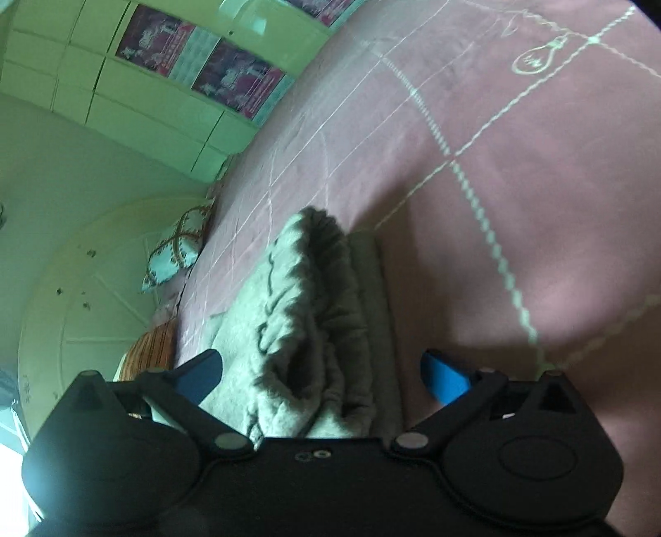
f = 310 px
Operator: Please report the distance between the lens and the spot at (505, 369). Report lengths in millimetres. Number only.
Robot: 110
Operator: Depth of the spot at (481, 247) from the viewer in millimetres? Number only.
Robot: 144
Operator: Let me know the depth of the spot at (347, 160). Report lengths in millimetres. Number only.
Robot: 333
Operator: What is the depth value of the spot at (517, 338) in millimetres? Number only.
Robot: 111
